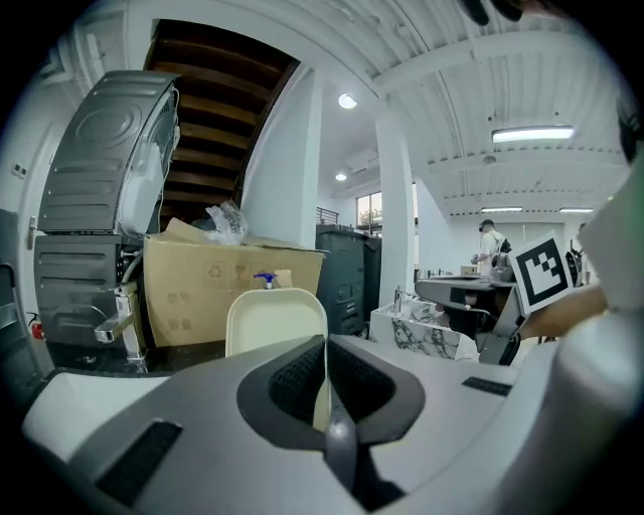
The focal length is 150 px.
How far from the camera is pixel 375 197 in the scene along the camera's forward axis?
5.86m

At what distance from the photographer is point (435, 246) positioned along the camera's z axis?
4.83m

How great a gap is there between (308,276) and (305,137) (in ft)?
2.75

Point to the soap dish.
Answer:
(276, 321)

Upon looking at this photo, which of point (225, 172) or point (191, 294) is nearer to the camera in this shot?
point (191, 294)

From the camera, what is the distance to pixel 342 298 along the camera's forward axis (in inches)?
43.30

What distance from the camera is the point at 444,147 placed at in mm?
1692

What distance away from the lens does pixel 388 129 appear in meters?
1.20

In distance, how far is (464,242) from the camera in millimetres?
4117

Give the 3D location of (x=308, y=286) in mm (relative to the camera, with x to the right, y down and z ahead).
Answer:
(-53, 96, 526)

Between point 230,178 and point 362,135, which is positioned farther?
point 362,135

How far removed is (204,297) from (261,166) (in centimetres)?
163.1

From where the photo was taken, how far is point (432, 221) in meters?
4.85

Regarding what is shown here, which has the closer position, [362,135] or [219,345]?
[219,345]

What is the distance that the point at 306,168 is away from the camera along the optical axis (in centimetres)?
76.1

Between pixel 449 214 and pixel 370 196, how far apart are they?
312.7 cm

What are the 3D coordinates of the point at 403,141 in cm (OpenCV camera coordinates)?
(78.9, -117.5, 119.1)

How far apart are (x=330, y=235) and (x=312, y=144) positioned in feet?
1.98
